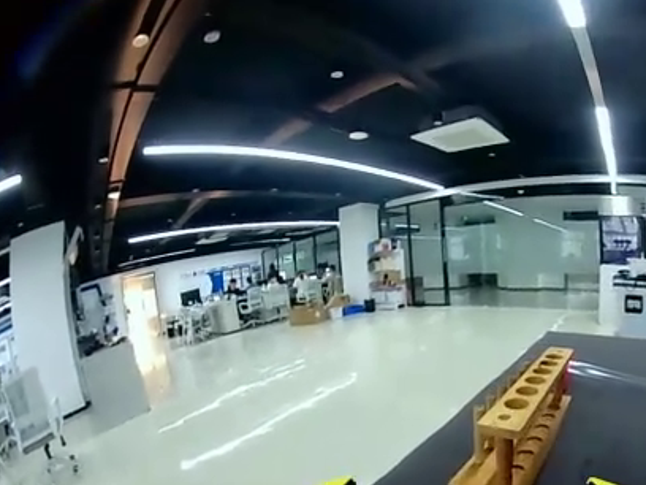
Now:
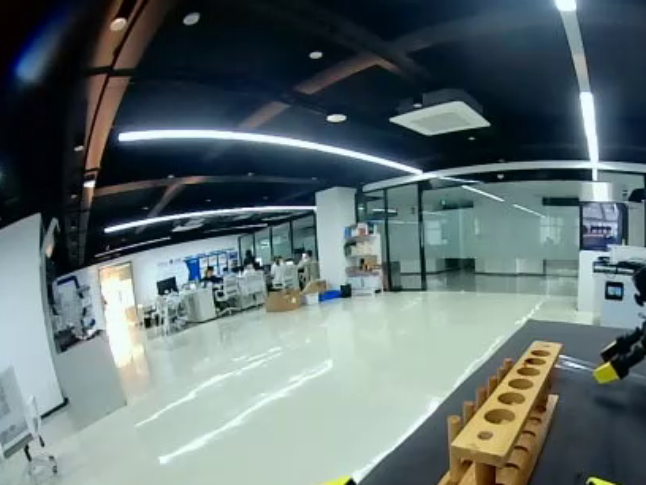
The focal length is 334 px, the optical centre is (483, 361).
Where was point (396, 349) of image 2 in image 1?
[420, 363]
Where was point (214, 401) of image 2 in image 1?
[239, 410]
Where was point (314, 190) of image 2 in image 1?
[337, 206]
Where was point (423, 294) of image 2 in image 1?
[446, 308]
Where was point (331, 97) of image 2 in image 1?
[352, 115]
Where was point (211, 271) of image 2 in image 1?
[234, 284]
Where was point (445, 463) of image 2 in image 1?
[470, 448]
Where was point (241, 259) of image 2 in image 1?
[265, 272]
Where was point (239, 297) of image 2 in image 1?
[263, 310]
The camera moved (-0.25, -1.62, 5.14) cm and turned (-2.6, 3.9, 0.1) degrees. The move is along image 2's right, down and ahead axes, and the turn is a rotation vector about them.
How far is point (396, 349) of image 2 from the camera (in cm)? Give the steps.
In image 1: (420, 363)
Lens distortion: small
Without the rotation = (420, 363) rotated by (2.6, -3.9, -0.1) degrees = (396, 348)
Shift in y = 348 − 349 = -1 px, too small to triangulate
Depth ≈ 351.3 cm
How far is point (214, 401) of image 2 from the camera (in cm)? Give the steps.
In image 1: (239, 410)
Lens distortion: too large to triangulate
Depth ≈ 225.2 cm
